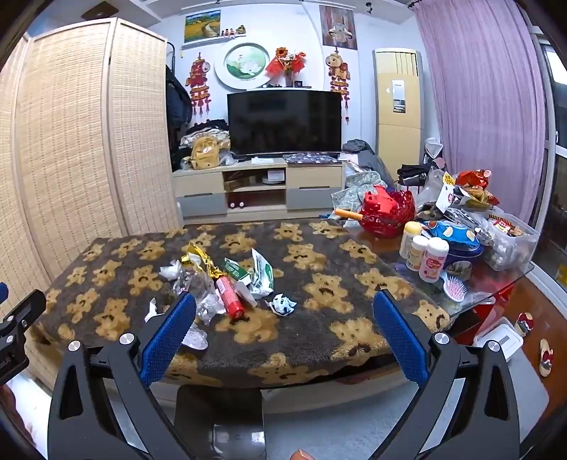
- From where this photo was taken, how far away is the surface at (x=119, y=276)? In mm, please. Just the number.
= 489
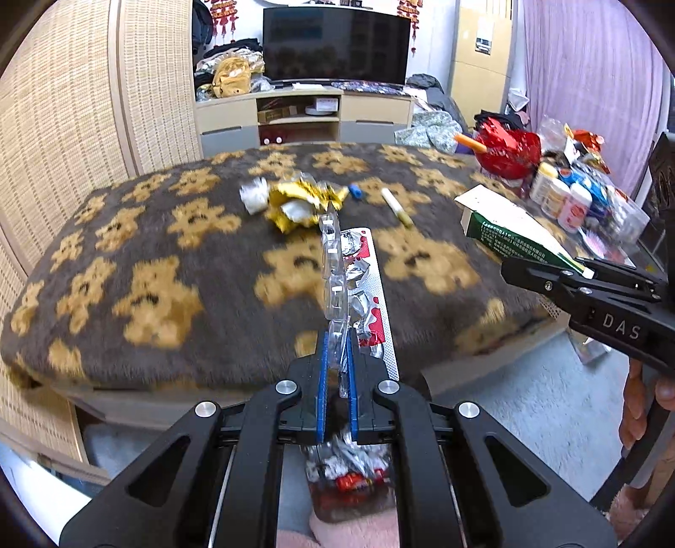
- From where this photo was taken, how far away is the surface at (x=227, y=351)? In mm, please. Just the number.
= 201
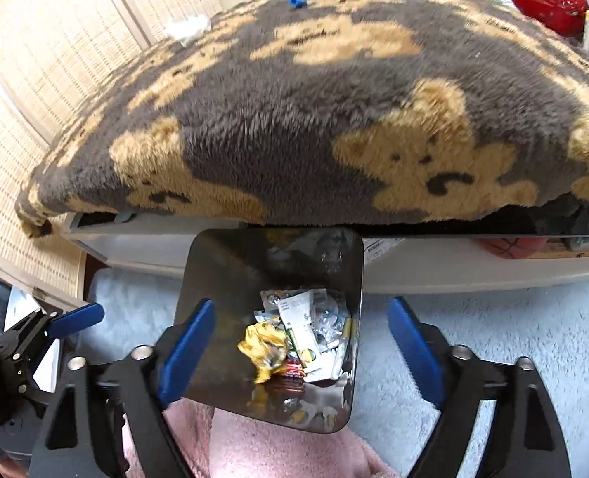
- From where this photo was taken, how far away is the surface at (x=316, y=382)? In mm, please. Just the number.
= 351
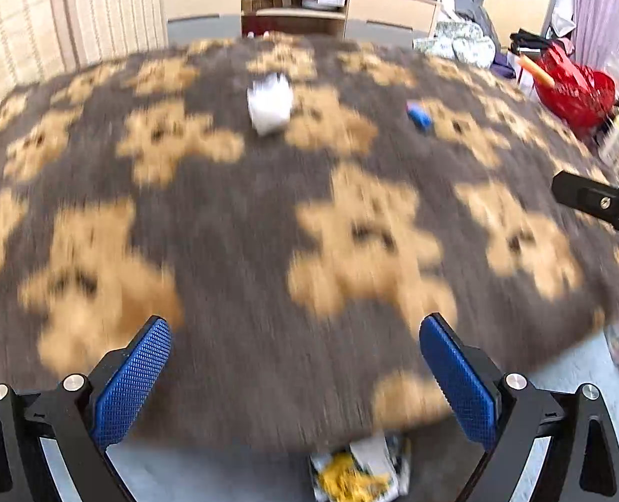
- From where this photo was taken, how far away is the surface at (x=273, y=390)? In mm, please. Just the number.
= 133
